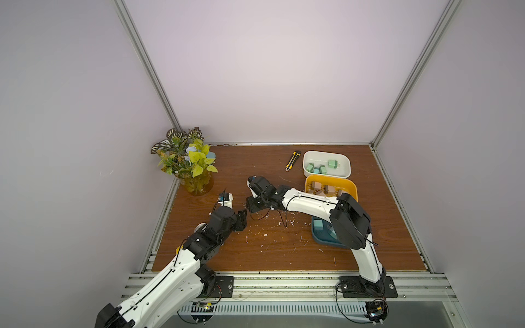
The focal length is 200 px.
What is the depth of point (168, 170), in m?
0.83
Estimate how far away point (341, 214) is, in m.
0.51
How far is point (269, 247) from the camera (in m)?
0.84
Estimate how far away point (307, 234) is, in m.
0.88
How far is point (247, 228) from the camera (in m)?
0.90
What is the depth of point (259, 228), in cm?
89.7
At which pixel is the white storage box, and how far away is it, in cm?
(324, 163), 111.1 cm
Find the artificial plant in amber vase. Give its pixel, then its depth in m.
(191, 159), 0.819 m
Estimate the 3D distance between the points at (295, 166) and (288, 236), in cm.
40.2
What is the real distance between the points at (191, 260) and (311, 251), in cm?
50.3
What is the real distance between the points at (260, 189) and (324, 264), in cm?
41.8
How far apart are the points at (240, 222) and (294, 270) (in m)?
0.31
